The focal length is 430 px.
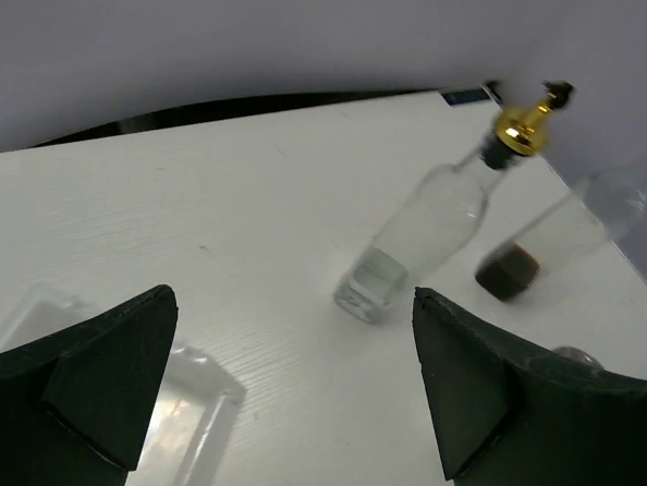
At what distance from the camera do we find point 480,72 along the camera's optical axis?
77.8cm

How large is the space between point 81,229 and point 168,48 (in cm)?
21.9

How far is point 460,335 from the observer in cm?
10.3

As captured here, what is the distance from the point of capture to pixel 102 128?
507 mm

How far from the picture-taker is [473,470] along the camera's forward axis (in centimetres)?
9.5

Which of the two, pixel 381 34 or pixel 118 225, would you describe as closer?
pixel 118 225

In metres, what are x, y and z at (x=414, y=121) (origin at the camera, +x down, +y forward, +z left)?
(-0.188, 0.670, -0.141)

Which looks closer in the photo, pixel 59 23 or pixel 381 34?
pixel 59 23

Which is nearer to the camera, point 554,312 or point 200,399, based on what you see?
point 200,399

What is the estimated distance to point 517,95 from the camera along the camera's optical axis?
81.1cm

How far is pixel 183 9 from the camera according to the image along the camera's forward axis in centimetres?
43.6

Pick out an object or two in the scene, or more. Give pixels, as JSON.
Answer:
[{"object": "clear bottle", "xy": [426, 227]}]

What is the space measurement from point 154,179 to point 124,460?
0.409m

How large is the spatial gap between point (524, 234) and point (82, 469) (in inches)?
19.29

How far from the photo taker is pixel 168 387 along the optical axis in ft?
1.206

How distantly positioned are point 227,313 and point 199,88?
0.297m

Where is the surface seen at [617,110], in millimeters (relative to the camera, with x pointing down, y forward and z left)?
(-208, 687, -462)

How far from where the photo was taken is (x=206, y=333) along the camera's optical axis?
40.4cm
